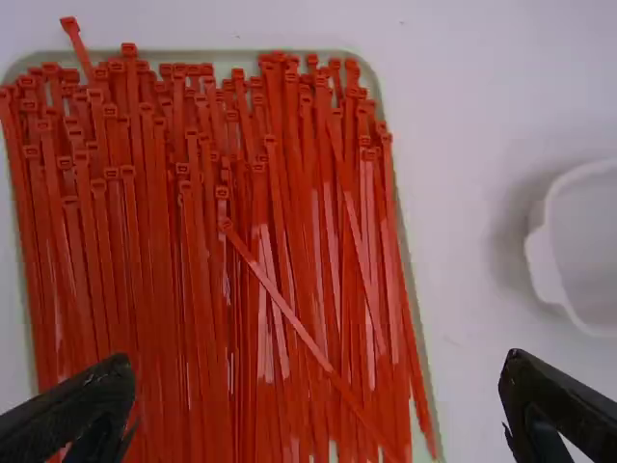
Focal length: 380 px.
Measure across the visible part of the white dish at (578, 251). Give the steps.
Actual size: about 12.5 cm
Edges: (570, 170), (570, 319)
Size in the image = 319 - 170 = 149 px
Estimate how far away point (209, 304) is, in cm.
25.4
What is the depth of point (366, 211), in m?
0.29
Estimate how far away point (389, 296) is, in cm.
29.0
